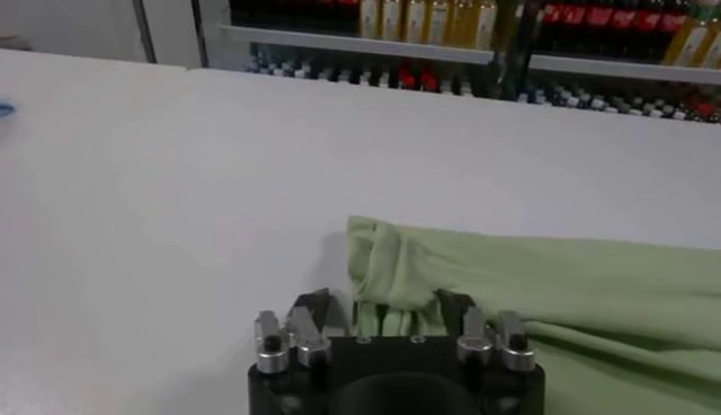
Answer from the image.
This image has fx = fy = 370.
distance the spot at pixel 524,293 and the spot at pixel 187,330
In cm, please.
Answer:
A straight line from the spot at pixel 524,293 to the spot at pixel 187,330 would be 21.6 cm long.
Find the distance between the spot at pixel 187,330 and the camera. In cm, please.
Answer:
Seen from the camera, the spot at pixel 187,330 lies at a depth of 21.8 cm.
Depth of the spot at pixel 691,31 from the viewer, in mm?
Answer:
The camera sees the spot at pixel 691,31 at a depth of 1093 mm.
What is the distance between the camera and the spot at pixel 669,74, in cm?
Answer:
Along the camera's viewing axis, the spot at pixel 669,74 is 113.6 cm out.
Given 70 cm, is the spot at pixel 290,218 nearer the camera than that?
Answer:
Yes
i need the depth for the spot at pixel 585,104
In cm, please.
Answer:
The estimated depth of the spot at pixel 585,104 from the camera is 127.4 cm.
